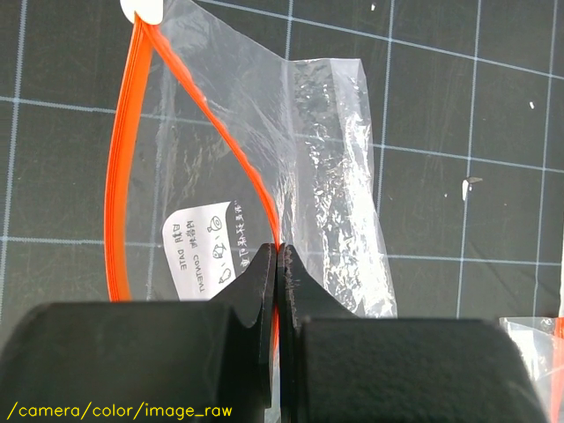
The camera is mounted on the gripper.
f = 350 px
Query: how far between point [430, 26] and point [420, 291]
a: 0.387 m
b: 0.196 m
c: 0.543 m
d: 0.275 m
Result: d
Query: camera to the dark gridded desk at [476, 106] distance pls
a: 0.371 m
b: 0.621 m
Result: a
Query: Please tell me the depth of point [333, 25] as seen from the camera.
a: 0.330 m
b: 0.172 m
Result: a
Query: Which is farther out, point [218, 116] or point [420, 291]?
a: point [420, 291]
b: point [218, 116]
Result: a
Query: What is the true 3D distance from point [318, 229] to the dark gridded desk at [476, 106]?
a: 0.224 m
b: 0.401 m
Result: a
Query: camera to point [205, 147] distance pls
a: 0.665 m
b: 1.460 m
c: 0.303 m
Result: c
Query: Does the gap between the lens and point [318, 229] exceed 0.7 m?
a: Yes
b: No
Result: b
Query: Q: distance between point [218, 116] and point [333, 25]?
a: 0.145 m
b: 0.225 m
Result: a
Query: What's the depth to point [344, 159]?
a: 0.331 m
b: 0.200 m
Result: a
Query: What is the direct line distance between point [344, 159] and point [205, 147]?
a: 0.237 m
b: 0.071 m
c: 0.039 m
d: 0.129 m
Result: d
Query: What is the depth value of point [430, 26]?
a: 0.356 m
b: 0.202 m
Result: a
